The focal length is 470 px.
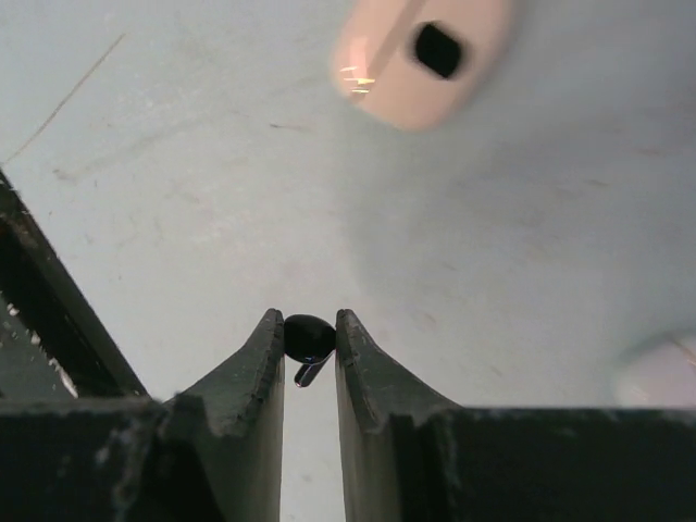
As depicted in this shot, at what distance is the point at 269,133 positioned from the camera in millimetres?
173

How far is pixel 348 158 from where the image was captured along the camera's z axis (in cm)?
17.8

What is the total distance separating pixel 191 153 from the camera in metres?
0.176

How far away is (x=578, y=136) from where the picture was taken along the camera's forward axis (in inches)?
6.93

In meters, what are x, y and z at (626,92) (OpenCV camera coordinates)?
(0.097, -0.059, 0.170)

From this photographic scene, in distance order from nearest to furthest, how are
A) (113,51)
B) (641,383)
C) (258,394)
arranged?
1. (258,394)
2. (113,51)
3. (641,383)

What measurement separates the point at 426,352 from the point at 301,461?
0.314 feet

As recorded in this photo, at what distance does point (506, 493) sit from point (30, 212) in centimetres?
21.4

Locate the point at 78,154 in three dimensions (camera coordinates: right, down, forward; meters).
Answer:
(-0.106, -0.042, 0.175)

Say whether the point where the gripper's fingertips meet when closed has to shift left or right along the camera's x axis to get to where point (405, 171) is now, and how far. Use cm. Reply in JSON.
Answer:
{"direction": "right", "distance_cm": 3.4}

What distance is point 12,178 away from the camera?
179 mm

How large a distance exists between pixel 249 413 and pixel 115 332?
0.171 m

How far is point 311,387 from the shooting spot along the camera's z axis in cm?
22.9

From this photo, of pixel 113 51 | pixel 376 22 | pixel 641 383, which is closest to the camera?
pixel 376 22

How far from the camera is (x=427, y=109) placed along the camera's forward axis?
5.90 inches

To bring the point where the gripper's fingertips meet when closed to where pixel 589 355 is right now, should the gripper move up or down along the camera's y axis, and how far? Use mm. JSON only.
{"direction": "down", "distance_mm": 25}

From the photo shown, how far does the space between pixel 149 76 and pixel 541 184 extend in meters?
0.151

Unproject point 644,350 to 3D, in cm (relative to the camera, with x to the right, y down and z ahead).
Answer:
(13.1, 4.0, 21.7)

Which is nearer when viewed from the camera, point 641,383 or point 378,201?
point 378,201

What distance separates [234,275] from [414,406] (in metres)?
0.140

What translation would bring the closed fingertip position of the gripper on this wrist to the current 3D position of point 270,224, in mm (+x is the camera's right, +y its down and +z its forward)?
(-20, -33, 41)

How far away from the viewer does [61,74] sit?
0.532 feet

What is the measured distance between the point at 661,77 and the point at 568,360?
0.121m

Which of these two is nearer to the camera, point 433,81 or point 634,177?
point 433,81

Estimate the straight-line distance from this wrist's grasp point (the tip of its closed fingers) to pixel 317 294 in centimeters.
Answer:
5.6

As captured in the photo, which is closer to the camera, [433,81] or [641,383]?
[433,81]

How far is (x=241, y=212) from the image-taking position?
0.187 meters
